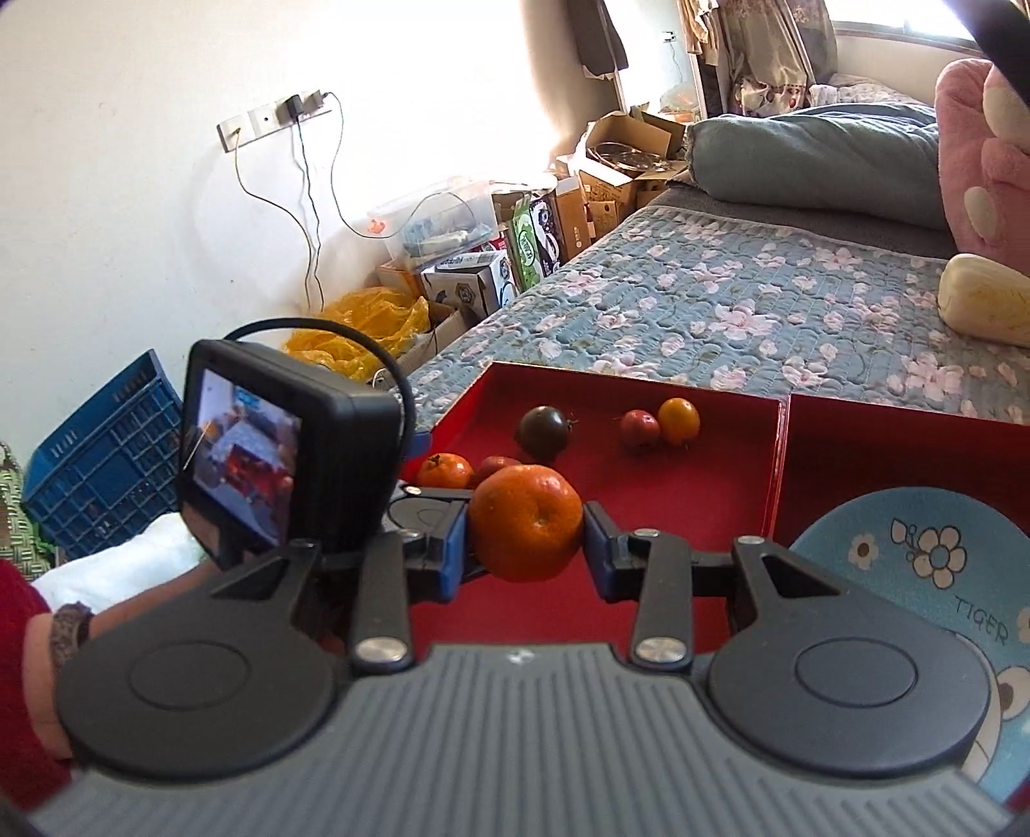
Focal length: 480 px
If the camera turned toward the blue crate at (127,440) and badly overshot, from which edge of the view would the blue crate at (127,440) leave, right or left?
right
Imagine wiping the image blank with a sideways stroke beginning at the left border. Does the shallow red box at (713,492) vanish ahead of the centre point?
no
